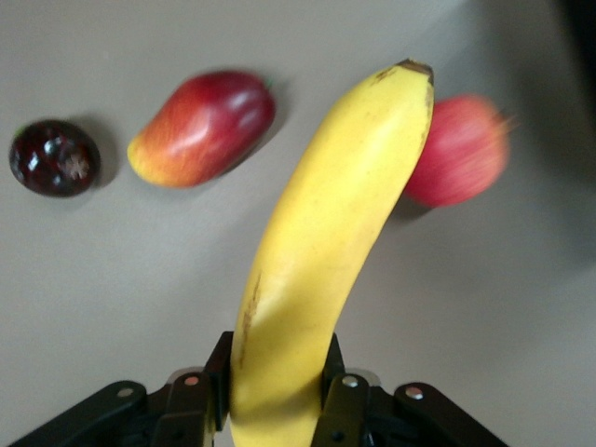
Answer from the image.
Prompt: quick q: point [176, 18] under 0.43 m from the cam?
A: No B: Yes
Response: B

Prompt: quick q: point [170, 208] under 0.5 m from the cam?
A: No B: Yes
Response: B

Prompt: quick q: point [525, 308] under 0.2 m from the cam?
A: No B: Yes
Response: A

